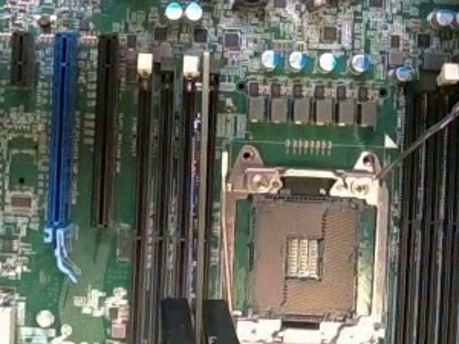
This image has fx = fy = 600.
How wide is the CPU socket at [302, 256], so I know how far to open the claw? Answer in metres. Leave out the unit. 0.049
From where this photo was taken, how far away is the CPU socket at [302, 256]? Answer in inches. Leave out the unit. 11.1
